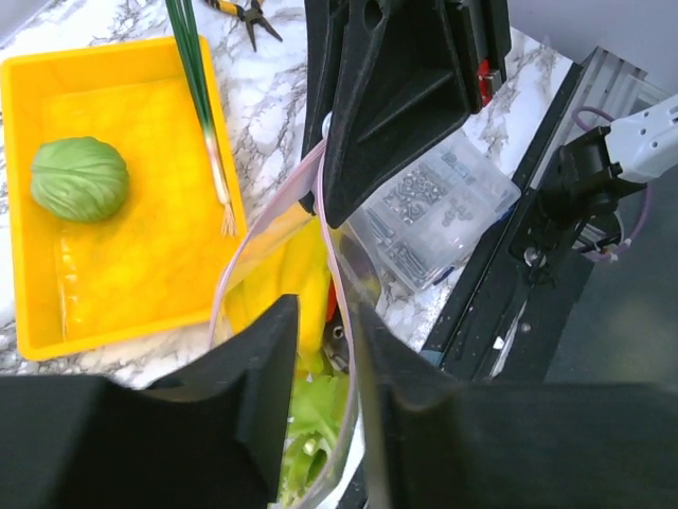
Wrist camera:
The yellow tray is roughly 24.2 cm across.
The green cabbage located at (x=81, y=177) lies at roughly 44.5 cm from the camera.
